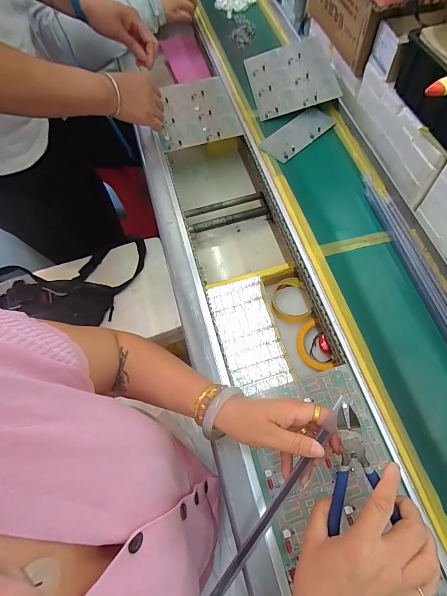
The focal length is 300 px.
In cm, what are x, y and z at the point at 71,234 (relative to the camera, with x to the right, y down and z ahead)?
(-59.9, -23.1, 138.8)

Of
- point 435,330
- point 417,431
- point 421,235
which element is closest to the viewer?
point 417,431

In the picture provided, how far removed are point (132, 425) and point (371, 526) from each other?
225 millimetres

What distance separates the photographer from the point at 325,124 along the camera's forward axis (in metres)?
0.668

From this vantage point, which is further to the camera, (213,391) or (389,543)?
(213,391)

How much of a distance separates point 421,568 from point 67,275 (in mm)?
858

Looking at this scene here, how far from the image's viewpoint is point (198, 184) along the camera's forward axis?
0.856m

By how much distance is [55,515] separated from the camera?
20.3 cm

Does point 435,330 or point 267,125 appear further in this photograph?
point 267,125

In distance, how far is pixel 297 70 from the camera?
2.424 ft

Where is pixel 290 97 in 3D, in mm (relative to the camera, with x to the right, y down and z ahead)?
(158, -421, 706)

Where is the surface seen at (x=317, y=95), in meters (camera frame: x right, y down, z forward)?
(0.210, -0.416, 0.681)

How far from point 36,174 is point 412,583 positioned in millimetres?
1427

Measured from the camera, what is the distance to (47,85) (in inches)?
20.34

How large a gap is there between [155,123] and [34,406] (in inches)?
23.12

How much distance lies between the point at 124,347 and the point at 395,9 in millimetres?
716

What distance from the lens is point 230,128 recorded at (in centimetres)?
72.5

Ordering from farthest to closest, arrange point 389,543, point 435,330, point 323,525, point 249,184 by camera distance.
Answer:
point 249,184 → point 435,330 → point 323,525 → point 389,543

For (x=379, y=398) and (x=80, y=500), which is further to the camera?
(x=379, y=398)

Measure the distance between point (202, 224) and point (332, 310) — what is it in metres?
0.359

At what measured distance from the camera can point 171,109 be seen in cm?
78.9

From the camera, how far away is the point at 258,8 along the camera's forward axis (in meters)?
0.929

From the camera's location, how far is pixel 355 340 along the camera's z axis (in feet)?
1.416
